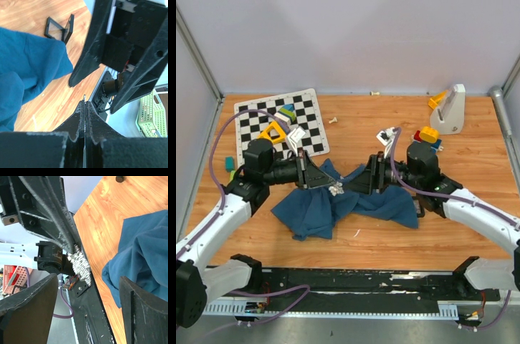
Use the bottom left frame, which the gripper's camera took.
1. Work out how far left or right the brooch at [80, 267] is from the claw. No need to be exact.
7 mm to the left
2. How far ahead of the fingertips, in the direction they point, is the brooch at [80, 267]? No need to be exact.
12 mm
